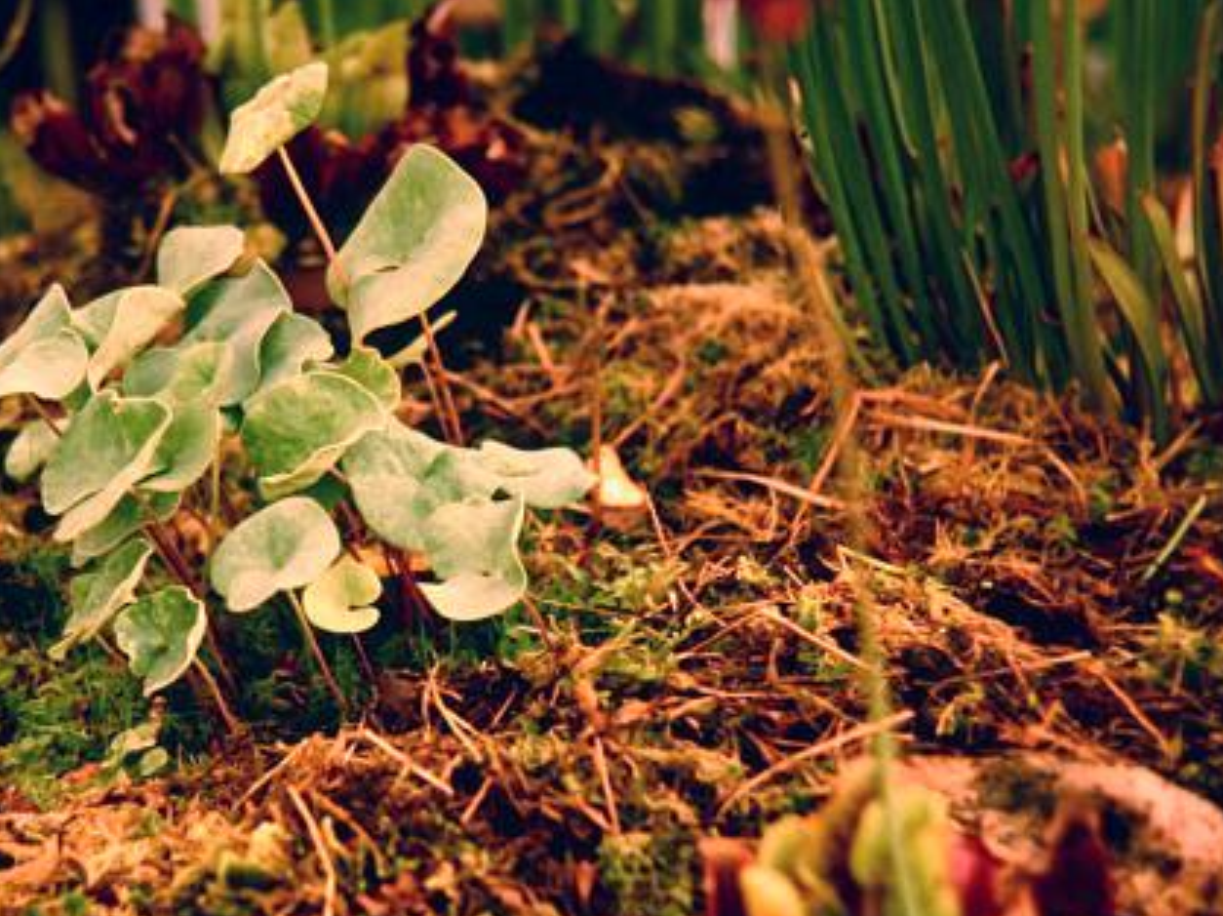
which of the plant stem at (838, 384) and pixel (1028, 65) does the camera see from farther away pixel (1028, 65)
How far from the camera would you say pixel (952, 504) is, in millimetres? 699 millimetres
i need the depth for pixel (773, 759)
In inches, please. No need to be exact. 24 inches
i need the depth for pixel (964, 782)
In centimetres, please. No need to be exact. 59 centimetres
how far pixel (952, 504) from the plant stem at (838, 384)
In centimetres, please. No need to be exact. 21 centimetres
